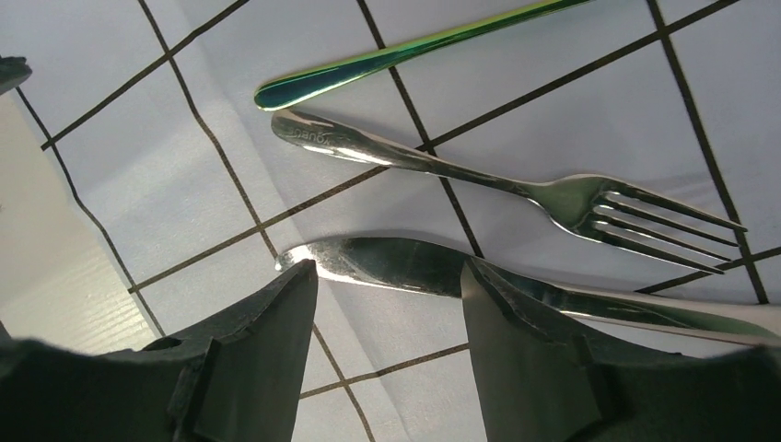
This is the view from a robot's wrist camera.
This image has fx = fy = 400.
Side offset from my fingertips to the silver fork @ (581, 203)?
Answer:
Estimate: 6.9 cm right.
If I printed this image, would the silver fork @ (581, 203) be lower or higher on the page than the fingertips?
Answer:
The silver fork @ (581, 203) is higher in the image.
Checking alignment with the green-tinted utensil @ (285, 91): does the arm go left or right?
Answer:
Left, I think.
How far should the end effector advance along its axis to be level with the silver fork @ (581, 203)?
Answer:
1.3 cm ahead.
